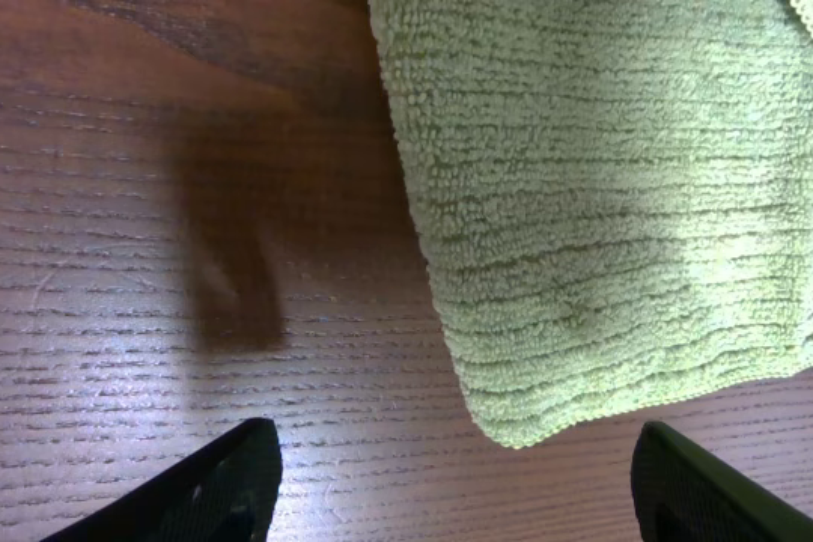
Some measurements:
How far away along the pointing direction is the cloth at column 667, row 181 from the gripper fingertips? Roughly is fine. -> About 0.06 m
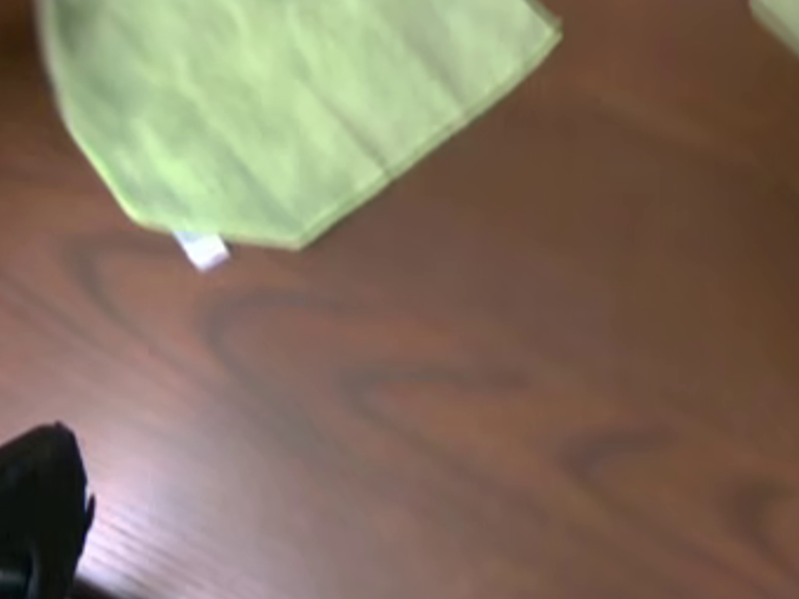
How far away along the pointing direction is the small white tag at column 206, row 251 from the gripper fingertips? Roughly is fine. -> About 0.35 m
